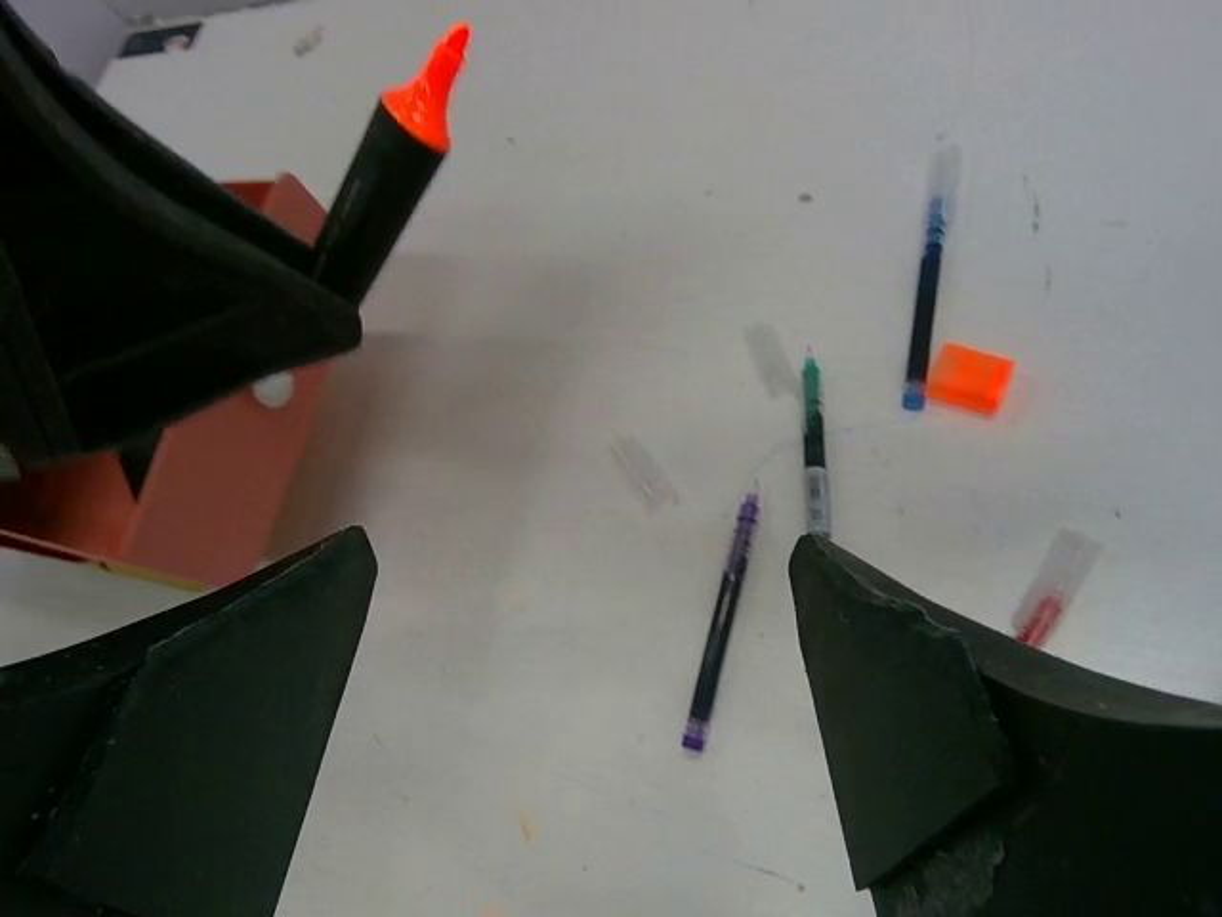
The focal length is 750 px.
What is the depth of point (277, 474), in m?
0.35
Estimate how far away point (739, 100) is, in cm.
44.1
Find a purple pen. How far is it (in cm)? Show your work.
Pixel: (749, 514)
Endpoints: (691, 750), (755, 488)
Size in the image = sqrt((755 - 691)^2 + (750 - 488)^2) = 270 px
Physical size: about 11.9 cm
Distance from the camera = focal length * physical size / size in the image = 750 * 11.9 / 270 = 33.1 cm
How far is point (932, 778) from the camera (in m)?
0.09
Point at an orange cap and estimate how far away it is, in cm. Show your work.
Pixel: (969, 381)
Endpoints: (933, 368), (1006, 389)
Size in the image = sqrt((1006 - 933)^2 + (389 - 368)^2) = 76 px
Physical size: about 3.1 cm
Distance from the camera = focal length * physical size / size in the image = 750 * 3.1 / 76 = 30.6 cm
